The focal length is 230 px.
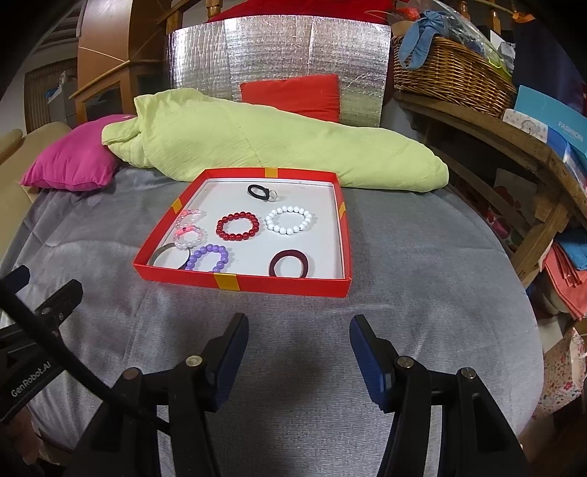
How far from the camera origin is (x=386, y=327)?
21.3cm

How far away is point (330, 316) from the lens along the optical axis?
0.729 ft

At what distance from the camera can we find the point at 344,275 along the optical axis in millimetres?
256

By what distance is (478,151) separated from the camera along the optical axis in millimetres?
621

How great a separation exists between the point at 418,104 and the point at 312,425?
2.956 feet

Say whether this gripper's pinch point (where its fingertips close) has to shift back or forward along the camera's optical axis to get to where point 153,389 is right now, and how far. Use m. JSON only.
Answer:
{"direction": "back", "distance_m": 0.068}

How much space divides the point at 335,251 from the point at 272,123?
0.31 m

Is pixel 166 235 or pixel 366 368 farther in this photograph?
pixel 166 235

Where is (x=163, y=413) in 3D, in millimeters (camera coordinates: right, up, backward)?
(-116, -135, -136)

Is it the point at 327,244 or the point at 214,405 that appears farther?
the point at 327,244

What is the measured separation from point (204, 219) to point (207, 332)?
19.3cm

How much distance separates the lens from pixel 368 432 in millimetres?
143

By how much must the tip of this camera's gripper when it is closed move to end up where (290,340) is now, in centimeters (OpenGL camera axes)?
(-0.8, -4.0, -7.4)

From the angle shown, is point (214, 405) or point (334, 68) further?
point (334, 68)

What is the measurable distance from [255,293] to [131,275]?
186 millimetres

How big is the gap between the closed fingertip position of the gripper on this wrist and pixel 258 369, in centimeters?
8.8

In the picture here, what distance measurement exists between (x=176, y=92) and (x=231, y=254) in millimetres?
538

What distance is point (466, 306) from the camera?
0.23 meters

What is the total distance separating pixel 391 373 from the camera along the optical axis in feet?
0.23

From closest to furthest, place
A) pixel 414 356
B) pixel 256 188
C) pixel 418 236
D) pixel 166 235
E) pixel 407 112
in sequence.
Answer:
1. pixel 414 356
2. pixel 166 235
3. pixel 418 236
4. pixel 256 188
5. pixel 407 112

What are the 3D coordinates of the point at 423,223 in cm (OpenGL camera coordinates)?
(22.8, 6.4, -35.9)

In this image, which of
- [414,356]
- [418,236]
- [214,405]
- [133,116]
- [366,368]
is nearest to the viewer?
[214,405]

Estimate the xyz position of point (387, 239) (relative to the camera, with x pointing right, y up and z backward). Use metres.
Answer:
(0.136, 0.029, -0.322)

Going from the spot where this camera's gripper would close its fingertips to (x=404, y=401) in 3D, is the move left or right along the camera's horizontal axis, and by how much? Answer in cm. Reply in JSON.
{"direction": "right", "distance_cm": 3.3}

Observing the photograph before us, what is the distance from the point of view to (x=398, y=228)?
1.133 feet

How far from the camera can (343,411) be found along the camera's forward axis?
15.6cm

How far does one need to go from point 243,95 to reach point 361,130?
63.0 cm
